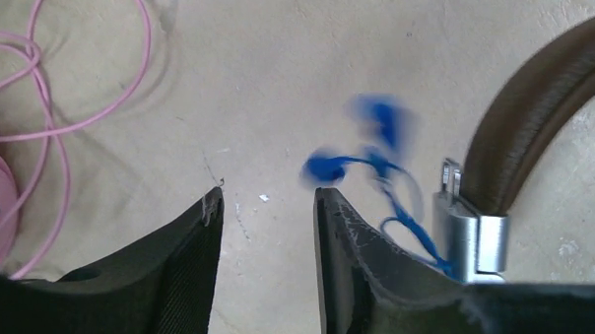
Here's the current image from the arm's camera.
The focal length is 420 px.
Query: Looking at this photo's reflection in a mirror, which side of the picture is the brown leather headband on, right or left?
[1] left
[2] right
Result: 1
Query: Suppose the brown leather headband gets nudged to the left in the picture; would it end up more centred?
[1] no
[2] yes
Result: 2
